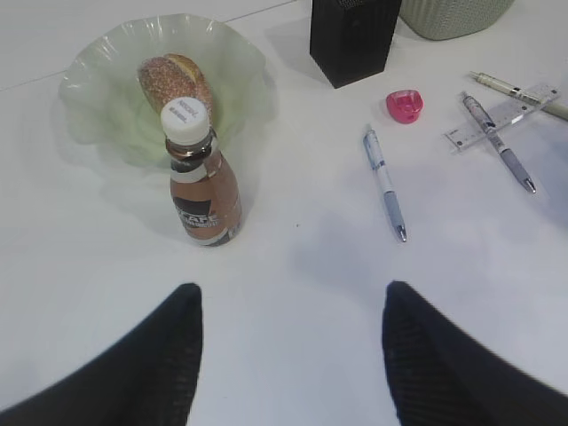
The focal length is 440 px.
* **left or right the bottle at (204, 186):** left
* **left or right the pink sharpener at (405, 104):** right
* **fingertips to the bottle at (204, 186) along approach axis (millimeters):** 223
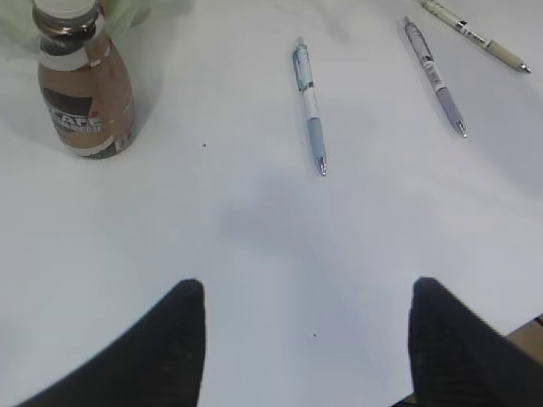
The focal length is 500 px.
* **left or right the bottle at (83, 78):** left
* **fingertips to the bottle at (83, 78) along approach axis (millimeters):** 210
